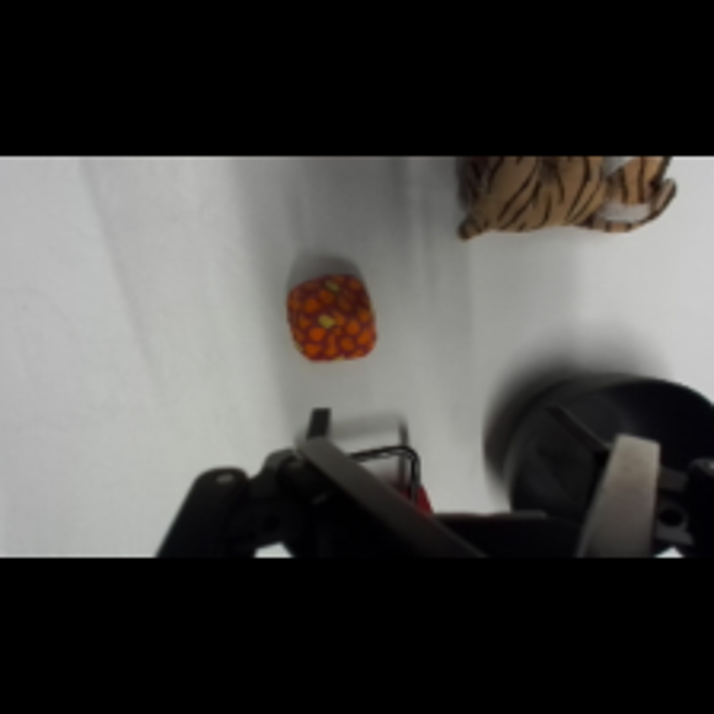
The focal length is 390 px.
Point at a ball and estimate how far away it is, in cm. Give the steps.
Location: (333, 317)
Endpoints: (288, 317), (374, 317)
Size in pixels = 374 - 288 = 86 px
Physical size ~ 6.0 cm
Depth = focal length * physical size / size in pixels = 390 * 6.0 / 86 = 27.2 cm
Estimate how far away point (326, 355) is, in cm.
27.8
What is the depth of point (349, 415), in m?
0.34
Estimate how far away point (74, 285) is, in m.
0.29
